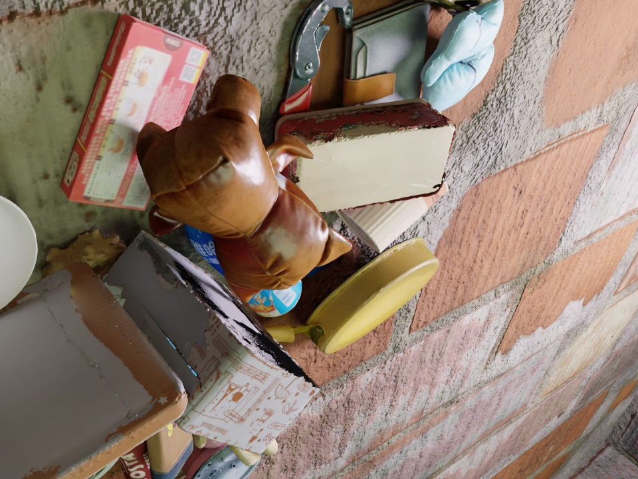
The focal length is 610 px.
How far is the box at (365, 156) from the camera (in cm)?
59.6
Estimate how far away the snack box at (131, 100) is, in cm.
50.0
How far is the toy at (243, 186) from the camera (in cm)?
50.8
